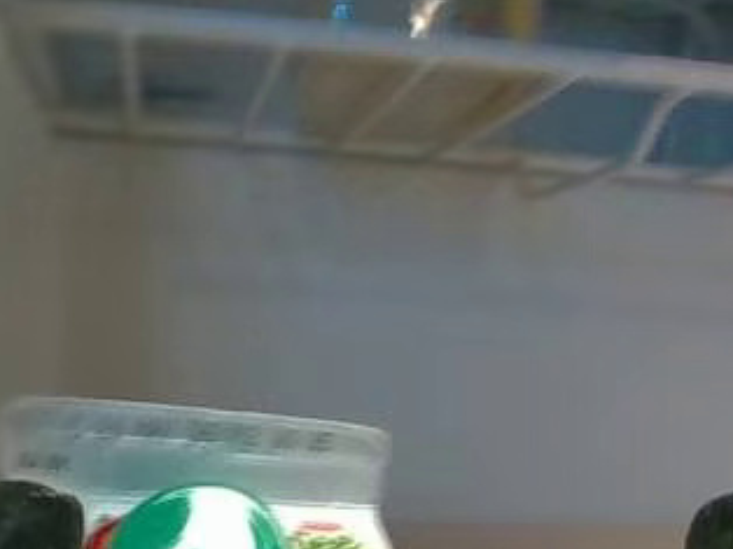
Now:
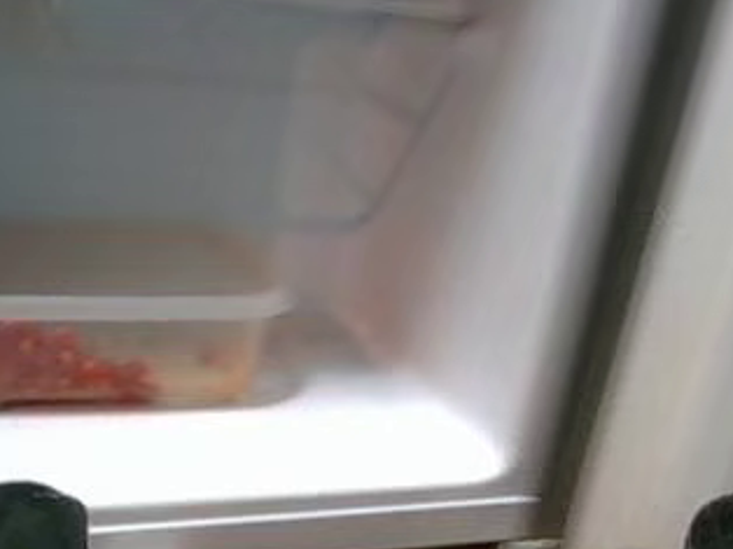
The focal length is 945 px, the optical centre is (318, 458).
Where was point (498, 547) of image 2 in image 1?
out of view
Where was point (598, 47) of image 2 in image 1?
out of view
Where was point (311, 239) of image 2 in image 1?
out of view
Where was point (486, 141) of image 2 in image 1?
out of view
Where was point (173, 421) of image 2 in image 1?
out of view
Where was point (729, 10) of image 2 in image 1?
out of view
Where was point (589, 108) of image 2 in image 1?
out of view
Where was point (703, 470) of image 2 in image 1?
out of view
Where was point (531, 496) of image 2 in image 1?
out of view
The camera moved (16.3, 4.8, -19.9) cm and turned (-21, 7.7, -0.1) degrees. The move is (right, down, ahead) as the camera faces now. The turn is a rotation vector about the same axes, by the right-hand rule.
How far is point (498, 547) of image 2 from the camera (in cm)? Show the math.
Same point in image 1: out of view, so can't triangulate
Estimated depth ≈ 45.0 cm
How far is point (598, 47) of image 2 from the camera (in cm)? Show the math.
Same point in image 1: out of view, so can't triangulate
Estimated depth ≈ 34.7 cm
